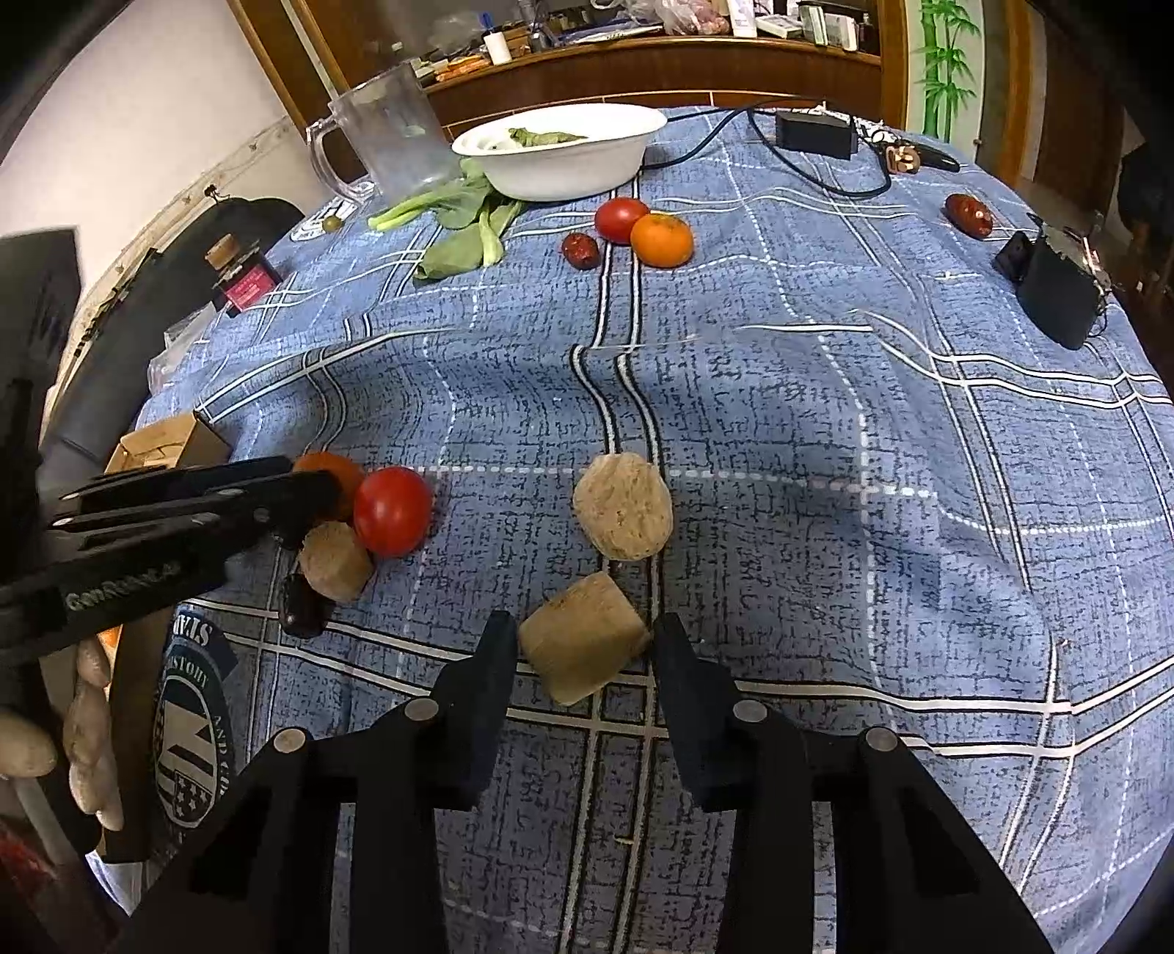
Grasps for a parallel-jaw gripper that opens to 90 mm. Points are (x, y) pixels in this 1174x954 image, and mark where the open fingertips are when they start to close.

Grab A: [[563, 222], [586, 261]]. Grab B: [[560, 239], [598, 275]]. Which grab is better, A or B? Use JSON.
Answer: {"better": "B", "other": "finger_hits_object"}

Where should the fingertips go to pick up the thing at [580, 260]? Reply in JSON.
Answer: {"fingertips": [[555, 246], [602, 269]]}

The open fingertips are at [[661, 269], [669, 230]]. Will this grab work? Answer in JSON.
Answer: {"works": true}

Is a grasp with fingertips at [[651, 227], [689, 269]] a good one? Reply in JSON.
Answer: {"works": false, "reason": "blocked"}

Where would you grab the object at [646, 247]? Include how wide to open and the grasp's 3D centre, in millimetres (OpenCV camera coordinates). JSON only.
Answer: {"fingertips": [[622, 250], [705, 244]], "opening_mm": 44, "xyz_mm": [43, -134, 203]}

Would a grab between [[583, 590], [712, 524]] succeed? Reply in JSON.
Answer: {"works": false, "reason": "slips"}

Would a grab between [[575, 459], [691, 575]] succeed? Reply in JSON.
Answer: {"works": true}

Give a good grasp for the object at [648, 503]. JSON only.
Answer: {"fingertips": [[549, 540], [700, 493]]}

